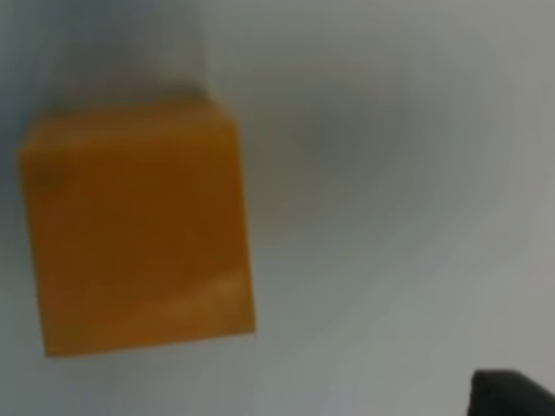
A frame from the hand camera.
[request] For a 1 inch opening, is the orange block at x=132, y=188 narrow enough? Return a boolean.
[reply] False
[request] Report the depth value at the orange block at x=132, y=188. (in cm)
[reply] Around 16.2 centimetres.
